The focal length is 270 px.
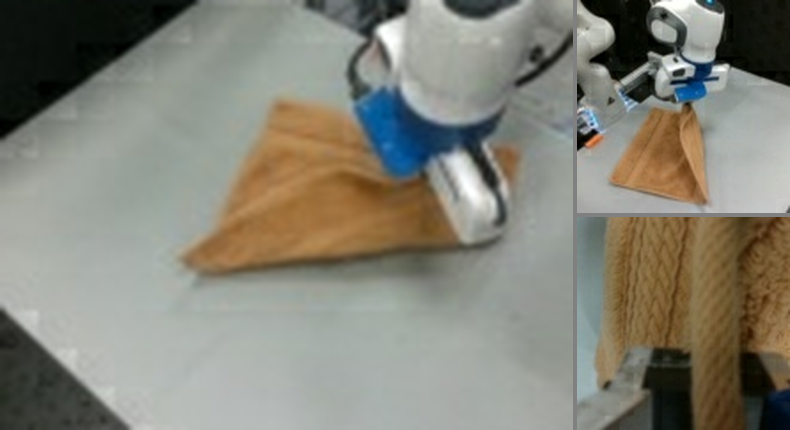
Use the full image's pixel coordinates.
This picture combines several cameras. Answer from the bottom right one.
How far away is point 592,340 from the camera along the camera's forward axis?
200 millimetres

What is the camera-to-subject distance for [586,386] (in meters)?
0.219

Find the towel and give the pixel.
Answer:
(711,306)

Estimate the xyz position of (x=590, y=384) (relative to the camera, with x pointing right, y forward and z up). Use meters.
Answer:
(-0.082, 0.220, -0.043)

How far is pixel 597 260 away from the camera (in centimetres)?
17.1

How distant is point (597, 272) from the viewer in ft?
0.579

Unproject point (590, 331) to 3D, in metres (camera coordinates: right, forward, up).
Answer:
(-0.074, 0.196, 0.000)

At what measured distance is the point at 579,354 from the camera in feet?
0.669

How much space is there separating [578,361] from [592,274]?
0.233 feet

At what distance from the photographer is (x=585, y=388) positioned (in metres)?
0.220

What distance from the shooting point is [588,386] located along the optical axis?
220mm

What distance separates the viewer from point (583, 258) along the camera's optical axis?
0.168 metres
